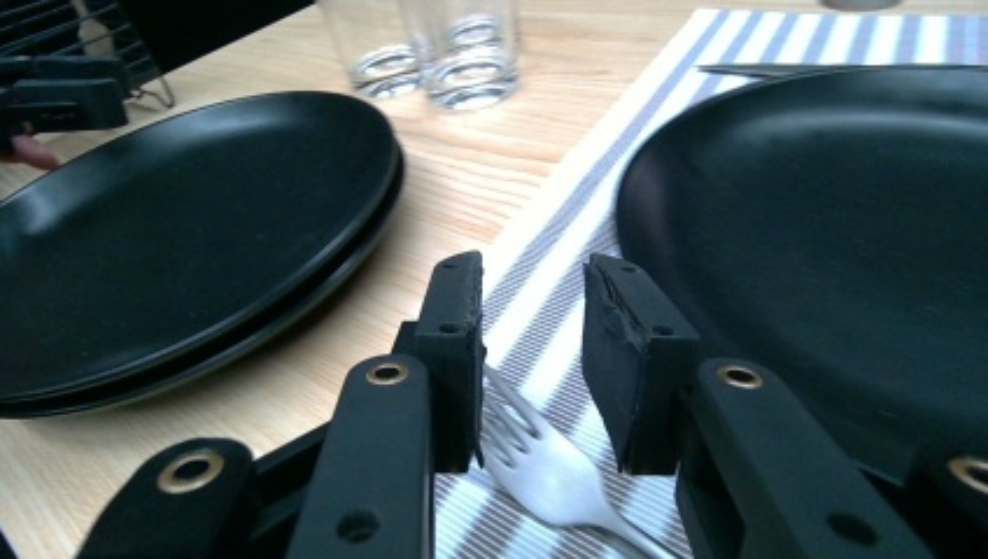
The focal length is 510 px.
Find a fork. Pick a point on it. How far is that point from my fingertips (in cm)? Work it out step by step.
Where the fingertips would meet: at (532, 309), depth: about 11.2 cm
Fork: at (548, 466), depth: about 14.6 cm
Forward = object depth - fingertip depth = 14.6 - 11.2 = 3.4 cm
Right of the fingertips: about 0.7 cm
Down from the fingertips: about 4.8 cm
Straight-line distance = sqrt(forward^2 + right^2 + down^2) = sqrt(3.4^2 + 0.7^2 + 4.8^2) = 5.9 cm
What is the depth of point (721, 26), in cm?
35.8
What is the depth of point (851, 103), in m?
0.225
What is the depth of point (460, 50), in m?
0.300
